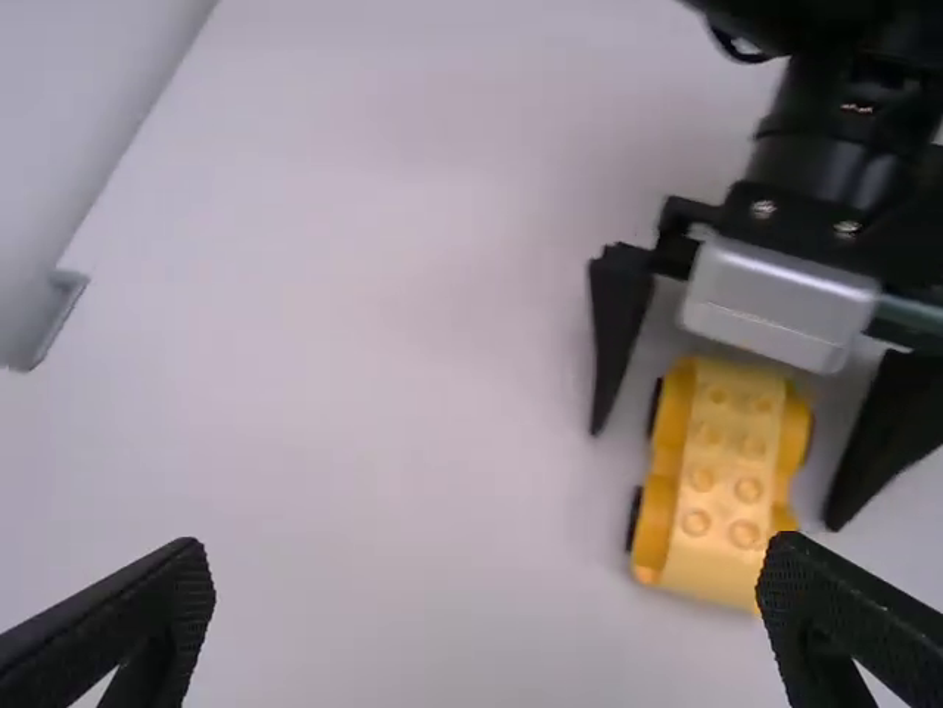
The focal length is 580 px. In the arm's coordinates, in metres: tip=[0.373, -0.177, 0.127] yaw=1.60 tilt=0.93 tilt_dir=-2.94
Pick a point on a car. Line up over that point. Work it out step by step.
Car: pixel (722, 478)
Where the gripper would land: (575, 608)
Error right in the picture: about 0.059 m
Error up in the picture: about 0.041 m
Picture right, in the arm's axes = (cos(yaw), sin(yaw)) = (cos(1.60), sin(1.60)) = (-0.029, 1.000)
Picture up, in the arm's axes = (-sin(yaw), cos(yaw)) = (-1.000, -0.029)
Move = error right * picture right + error up * picture up = 0.059 * (-0.029, 1.000) + 0.041 * (-1.000, -0.029) = (-0.043, 0.058) m
Target = tip + move = (0.373, -0.177) + (-0.043, 0.058) = (0.330, -0.119) m
Distance to move = sqrt((-0.043)^2 + 0.058^2) = 0.072 m
Lined up to begin with (within 0.02 m)? 0.072 >= 0.02, so no
